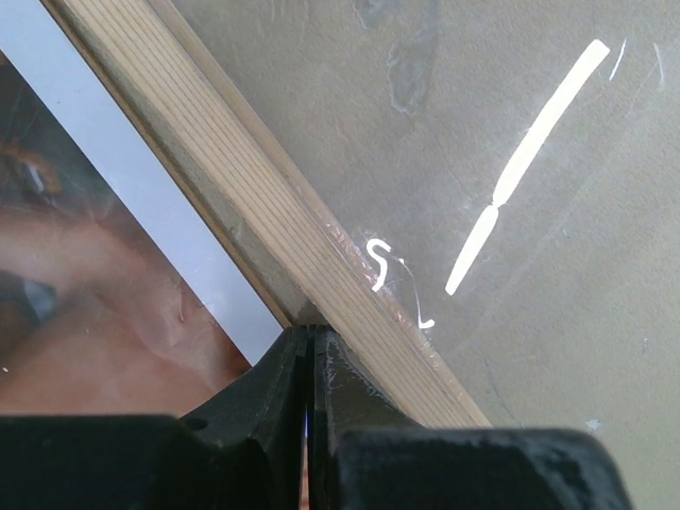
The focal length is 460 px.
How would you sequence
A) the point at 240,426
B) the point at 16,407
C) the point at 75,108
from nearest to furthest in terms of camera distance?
the point at 240,426 → the point at 75,108 → the point at 16,407

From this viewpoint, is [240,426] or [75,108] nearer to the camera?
[240,426]

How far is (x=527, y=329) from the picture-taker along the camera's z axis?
0.16 m

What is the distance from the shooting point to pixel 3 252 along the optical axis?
0.433 feet

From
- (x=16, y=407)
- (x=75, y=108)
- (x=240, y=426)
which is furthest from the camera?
(x=16, y=407)

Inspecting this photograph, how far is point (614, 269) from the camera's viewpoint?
162 millimetres

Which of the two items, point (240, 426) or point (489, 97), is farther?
point (489, 97)

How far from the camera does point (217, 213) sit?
137 millimetres

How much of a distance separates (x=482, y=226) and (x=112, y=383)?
131 mm

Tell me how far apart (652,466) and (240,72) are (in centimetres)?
21.8

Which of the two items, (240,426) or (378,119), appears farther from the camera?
(378,119)

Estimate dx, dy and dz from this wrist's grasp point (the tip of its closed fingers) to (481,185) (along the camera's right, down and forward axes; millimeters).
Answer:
(55, -49, 0)

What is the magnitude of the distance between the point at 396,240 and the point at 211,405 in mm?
85

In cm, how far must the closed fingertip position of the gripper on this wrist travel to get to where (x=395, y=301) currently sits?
3.1

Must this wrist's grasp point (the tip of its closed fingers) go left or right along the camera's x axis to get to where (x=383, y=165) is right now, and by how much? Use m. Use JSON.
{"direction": "right", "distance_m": 0.023}

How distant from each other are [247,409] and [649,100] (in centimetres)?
15.6

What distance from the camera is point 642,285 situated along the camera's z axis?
0.17m

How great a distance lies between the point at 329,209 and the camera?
14.3 cm

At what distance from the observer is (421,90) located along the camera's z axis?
13.8 centimetres

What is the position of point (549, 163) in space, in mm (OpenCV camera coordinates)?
(68, -30, 149)

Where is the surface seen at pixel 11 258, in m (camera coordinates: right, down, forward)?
(-0.097, 0.001, 0.133)

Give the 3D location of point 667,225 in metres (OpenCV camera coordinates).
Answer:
(0.115, -0.010, 0.160)

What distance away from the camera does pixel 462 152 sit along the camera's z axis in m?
0.14

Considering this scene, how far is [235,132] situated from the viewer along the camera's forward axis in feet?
0.41

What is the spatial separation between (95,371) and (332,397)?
3.80 inches

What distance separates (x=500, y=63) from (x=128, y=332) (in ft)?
0.47

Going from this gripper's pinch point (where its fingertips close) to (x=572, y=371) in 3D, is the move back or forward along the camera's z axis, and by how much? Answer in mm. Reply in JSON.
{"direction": "forward", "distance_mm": 22}
